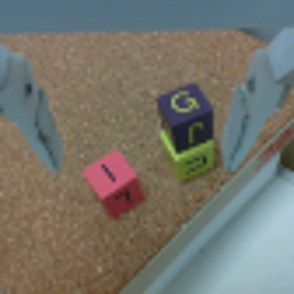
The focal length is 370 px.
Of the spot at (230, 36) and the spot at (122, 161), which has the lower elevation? spot at (230, 36)
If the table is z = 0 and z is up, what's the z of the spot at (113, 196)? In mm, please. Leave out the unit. 30
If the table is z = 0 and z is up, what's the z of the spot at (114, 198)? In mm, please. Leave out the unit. 27
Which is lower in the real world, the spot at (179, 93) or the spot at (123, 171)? spot at (123, 171)
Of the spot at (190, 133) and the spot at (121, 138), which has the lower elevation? spot at (121, 138)
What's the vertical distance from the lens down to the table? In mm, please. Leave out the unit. 279
